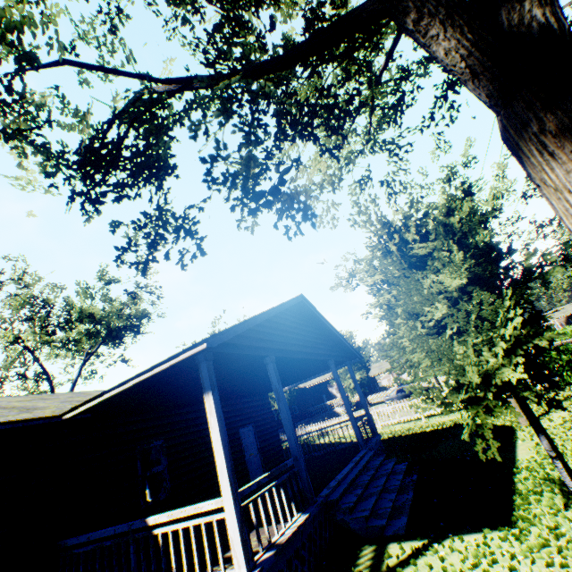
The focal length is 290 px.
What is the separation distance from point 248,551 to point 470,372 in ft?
14.5

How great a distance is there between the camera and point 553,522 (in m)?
4.81

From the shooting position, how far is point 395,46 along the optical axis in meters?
2.72

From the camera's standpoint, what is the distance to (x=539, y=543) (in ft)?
14.3

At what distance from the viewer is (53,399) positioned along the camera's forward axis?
31.3 ft

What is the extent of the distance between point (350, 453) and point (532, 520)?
696 centimetres

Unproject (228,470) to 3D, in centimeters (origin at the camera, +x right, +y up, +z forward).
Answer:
(-96, -307, 475)

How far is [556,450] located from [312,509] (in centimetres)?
455

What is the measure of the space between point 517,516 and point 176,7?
8142 millimetres

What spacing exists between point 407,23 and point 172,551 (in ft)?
23.3

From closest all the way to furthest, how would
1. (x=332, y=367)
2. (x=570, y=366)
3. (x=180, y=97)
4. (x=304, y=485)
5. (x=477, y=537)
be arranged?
(x=180, y=97) < (x=477, y=537) < (x=304, y=485) < (x=332, y=367) < (x=570, y=366)

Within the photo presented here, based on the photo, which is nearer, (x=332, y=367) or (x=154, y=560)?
(x=154, y=560)

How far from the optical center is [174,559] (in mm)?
4863

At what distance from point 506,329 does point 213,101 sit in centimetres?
524

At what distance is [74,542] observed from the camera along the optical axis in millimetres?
6020

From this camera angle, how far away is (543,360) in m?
4.55

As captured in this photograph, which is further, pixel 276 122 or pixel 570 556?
pixel 570 556

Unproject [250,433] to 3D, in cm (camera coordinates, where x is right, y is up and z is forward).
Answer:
(-164, -684, 1330)

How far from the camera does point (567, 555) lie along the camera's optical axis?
4.01m

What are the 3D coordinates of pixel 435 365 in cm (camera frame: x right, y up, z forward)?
(273, -146, 521)

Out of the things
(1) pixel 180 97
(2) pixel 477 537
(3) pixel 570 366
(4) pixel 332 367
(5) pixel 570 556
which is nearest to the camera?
(1) pixel 180 97

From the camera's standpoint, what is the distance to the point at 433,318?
5.90m

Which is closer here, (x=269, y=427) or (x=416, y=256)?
(x=416, y=256)
